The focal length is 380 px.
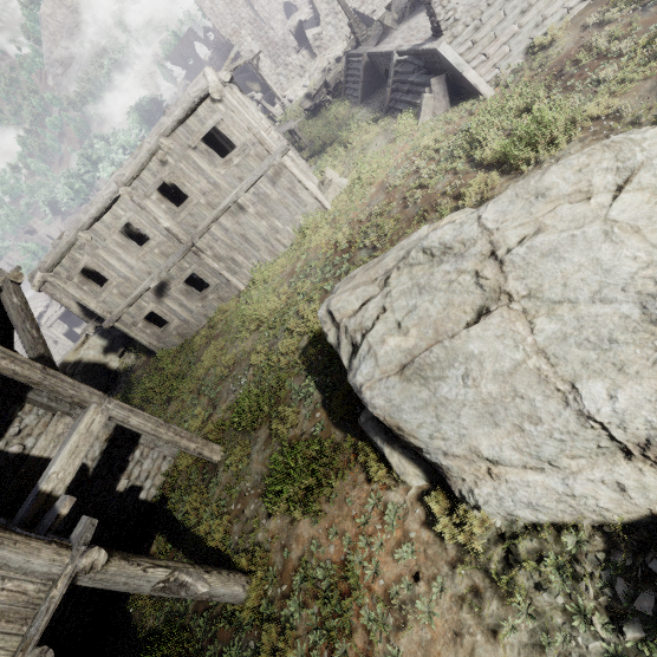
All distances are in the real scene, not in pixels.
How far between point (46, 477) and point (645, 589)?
28.3 ft

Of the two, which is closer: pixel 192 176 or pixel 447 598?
pixel 447 598

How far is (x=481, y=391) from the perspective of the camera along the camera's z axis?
455 cm

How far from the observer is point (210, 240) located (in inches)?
537

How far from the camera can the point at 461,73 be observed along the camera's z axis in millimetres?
11508

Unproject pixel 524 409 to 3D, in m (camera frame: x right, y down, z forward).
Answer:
(2.19, 0.90, 4.33)

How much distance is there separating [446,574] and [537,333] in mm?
3217

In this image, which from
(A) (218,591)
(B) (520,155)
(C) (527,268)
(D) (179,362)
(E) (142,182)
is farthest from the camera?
(D) (179,362)

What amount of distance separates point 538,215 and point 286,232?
10615 mm

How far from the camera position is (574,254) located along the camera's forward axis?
4141 millimetres

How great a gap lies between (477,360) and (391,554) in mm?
3074

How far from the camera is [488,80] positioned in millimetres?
11356

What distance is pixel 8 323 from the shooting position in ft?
31.3

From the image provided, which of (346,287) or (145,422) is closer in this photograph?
(346,287)

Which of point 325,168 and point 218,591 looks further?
point 325,168

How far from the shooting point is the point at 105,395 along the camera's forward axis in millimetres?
7932

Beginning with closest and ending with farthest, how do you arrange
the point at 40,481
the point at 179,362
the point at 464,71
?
the point at 40,481, the point at 464,71, the point at 179,362

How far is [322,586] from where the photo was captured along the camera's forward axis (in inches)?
229

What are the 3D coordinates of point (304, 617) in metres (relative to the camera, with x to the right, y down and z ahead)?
(-0.37, 4.29, 5.78)

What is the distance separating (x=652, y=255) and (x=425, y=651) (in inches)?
198

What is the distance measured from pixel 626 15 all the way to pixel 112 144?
9101 cm

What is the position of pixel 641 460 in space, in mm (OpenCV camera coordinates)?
(3066, 1285, 3828)

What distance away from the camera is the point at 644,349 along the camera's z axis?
12.2ft
